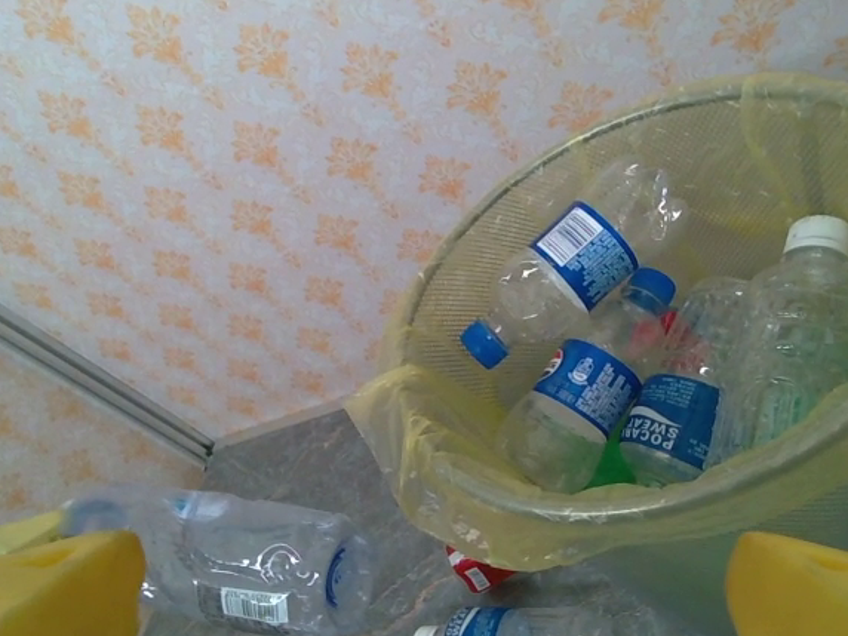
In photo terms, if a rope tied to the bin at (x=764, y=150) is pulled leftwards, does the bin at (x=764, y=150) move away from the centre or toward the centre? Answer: Toward the centre.
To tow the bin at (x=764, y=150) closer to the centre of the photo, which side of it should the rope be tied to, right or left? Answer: Left.
